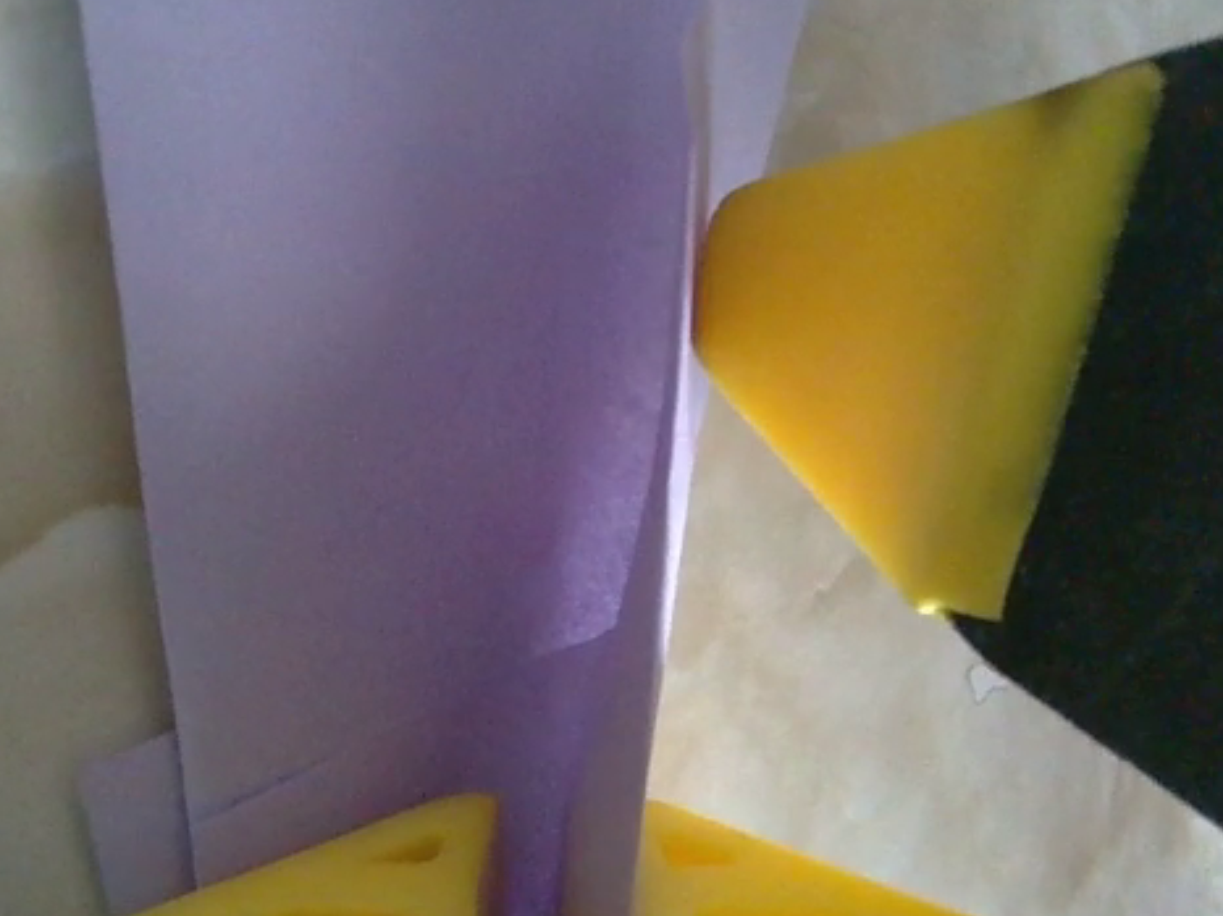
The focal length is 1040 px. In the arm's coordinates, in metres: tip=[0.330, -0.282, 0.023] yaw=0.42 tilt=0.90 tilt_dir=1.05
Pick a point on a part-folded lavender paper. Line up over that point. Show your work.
Part-folded lavender paper: at (436, 87)
Where the gripper would land: (553, 847)
Error right in the image ≈ -0.010 m
Error up in the image ≈ 0.069 m
Image right, in the arm's axes = (cos(yaw), sin(yaw)) = (cos(0.42), sin(0.42)) = (0.913, 0.408)
Image up, in the arm's axes = (-sin(yaw), cos(yaw)) = (-0.408, 0.913)
Move = error right × image right + error up × image up = -0.010 × (0.913, 0.408) + 0.069 × (-0.408, 0.913) = (-0.037, 0.059) m
Goal = tip + move = (0.330, -0.282) + (-0.037, 0.059) = (0.293, -0.223) m
Length of the move = √((-0.037)² + 0.059²) = 0.070 m
Lined up already (within 0.02 m)? 0.070 ≥ 0.02, so no
